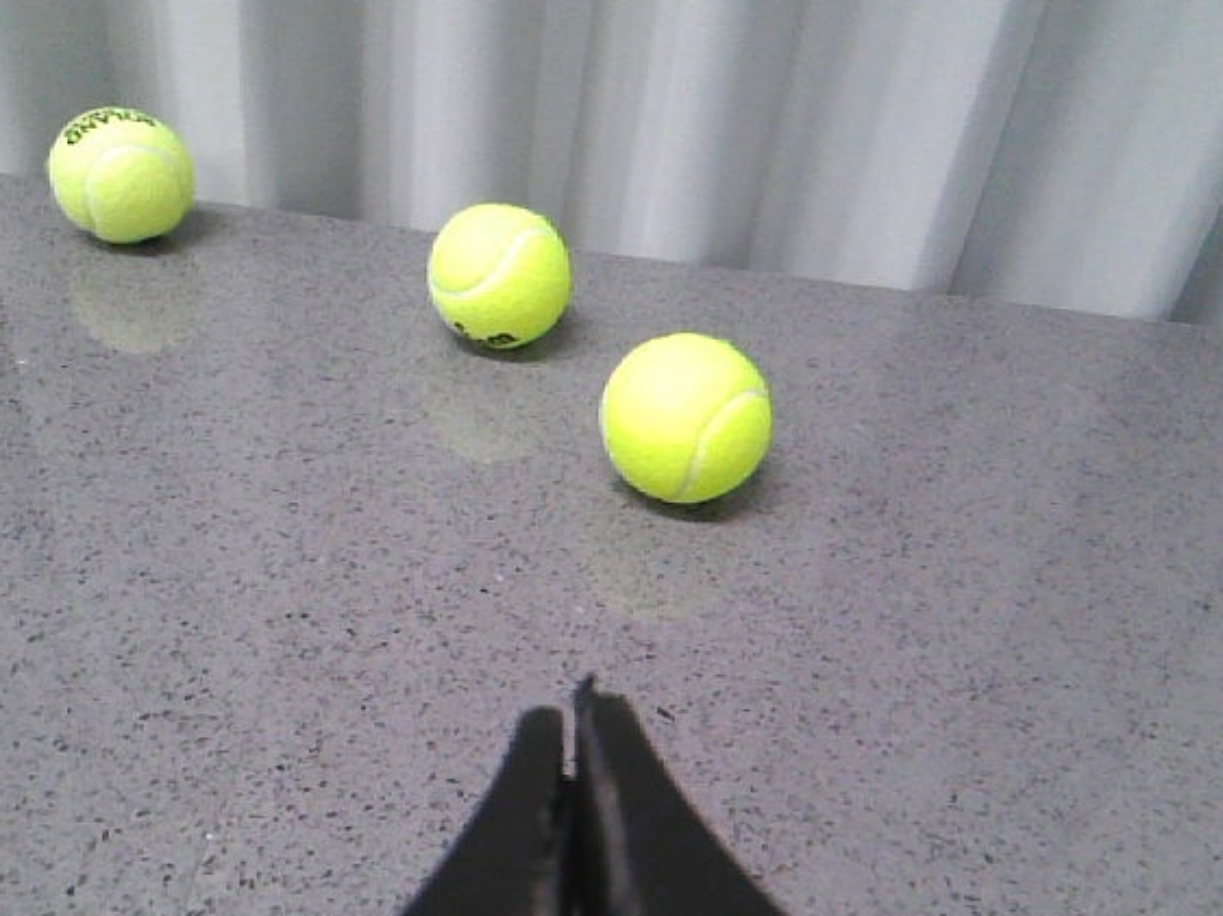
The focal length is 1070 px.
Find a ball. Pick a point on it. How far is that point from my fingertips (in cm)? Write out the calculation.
Where the fingertips would meet: at (584, 782), depth ≈ 11.7 cm
Ball: at (120, 170), depth ≈ 52.2 cm
Forward = object depth − fingertip depth = 52.2 − 11.7 = 40.5 cm
Right of the fingertips ≈ -21.4 cm
Down from the fingertips ≈ -18.5 cm
Total distance = √(forward² + right² + down²) = √(40.5² + (-21.4)² + (-18.5)²) = 49.4 cm
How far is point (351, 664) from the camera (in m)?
0.336
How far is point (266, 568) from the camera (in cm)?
36.8
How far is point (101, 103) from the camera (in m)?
0.612
